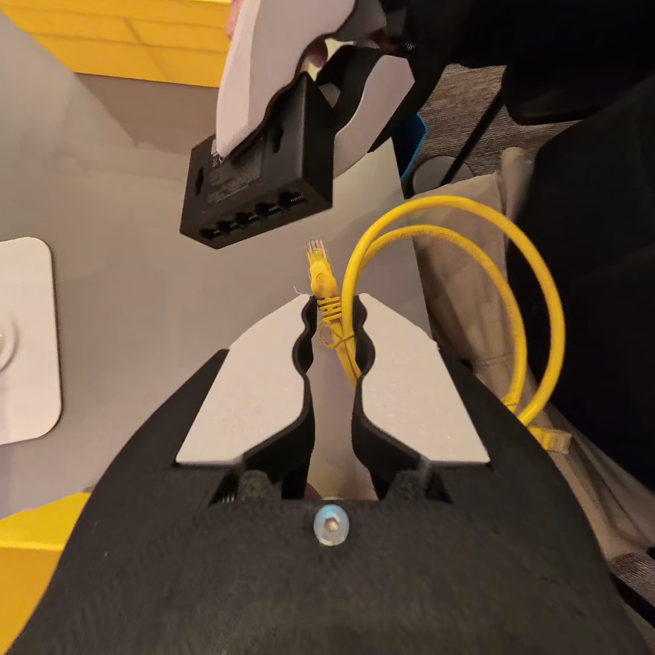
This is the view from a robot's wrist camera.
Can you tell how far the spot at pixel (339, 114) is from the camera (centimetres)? 14.4 cm, roughly.
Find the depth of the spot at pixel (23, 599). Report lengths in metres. Its depth is about 0.247 m.
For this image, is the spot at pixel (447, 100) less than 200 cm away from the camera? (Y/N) Y
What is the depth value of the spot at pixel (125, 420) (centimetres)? The spot at pixel (125, 420) sits about 32.0 cm away.
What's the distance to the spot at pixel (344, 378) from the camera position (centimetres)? Looks like 30.9 cm.
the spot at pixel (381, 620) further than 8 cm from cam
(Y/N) N
